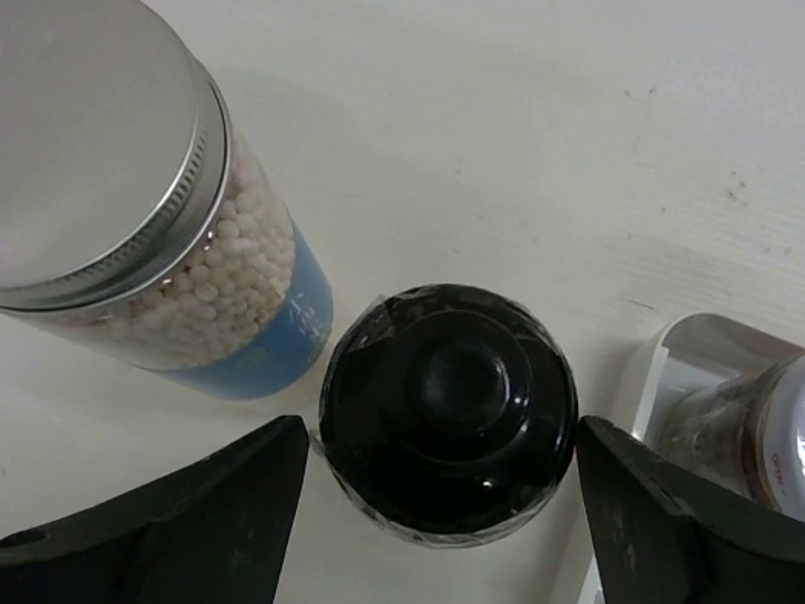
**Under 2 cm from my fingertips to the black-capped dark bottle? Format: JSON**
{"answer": false}

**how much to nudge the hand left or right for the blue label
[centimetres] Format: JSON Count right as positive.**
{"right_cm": -4.8}

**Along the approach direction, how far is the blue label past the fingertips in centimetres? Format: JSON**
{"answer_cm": 2.5}

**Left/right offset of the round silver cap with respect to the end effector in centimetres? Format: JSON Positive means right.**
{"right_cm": -5.3}

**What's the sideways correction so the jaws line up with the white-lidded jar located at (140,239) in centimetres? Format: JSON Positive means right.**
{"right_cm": -4.7}

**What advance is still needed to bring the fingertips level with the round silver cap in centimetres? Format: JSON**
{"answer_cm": 0.9}

